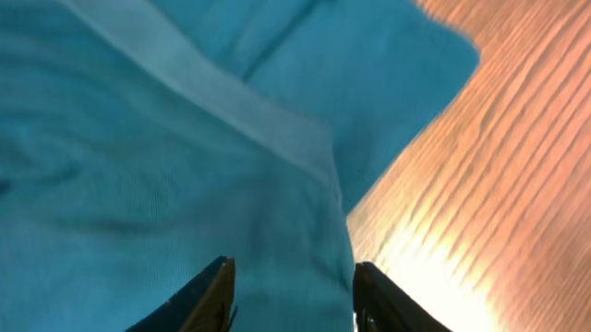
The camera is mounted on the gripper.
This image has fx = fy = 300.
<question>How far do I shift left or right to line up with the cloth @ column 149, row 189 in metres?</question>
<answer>Left by 0.082 m</answer>
